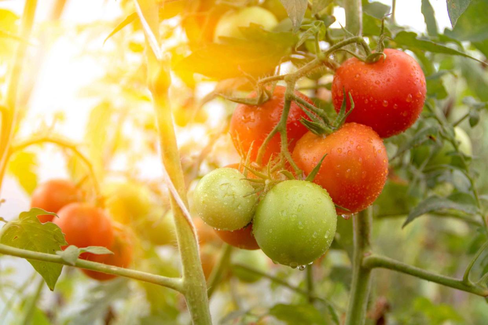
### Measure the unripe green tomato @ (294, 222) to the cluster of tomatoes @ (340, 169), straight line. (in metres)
Straight line: 0.056 metres.

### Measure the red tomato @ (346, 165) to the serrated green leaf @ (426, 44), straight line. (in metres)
Straight line: 0.142 metres.

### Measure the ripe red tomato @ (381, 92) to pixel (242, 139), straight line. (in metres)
Straight line: 0.113 metres.

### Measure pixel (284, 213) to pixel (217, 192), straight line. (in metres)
Straight line: 0.049 metres.

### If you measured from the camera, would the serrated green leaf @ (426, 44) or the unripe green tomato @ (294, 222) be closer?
The unripe green tomato, it seems.

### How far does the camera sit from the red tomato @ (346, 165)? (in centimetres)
49.0 centimetres.

